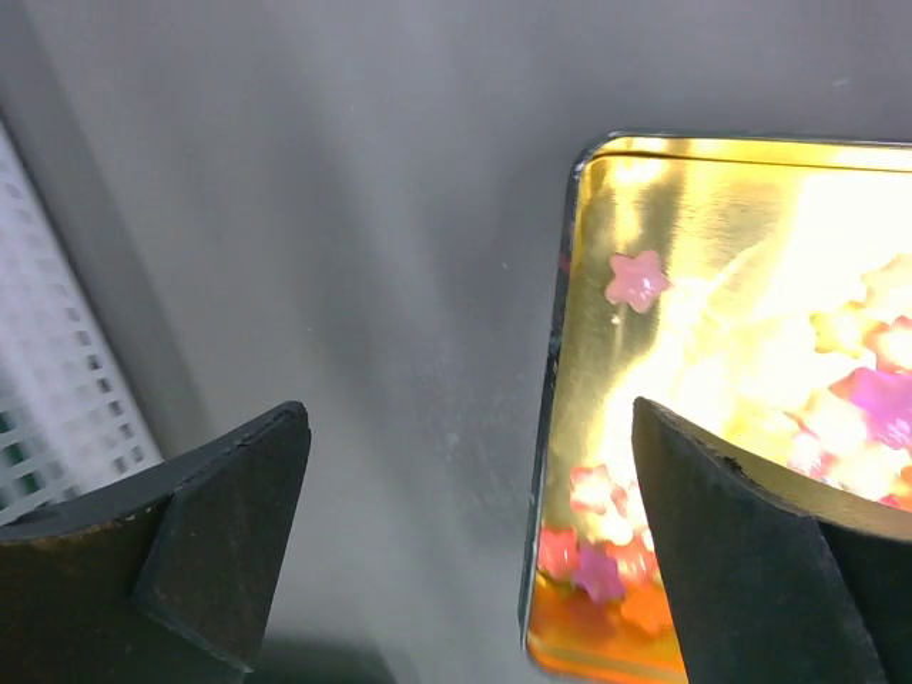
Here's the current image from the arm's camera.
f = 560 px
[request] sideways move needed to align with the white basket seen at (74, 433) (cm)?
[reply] Best guess: 14.4cm left.
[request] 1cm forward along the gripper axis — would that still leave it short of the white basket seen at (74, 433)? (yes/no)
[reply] Yes
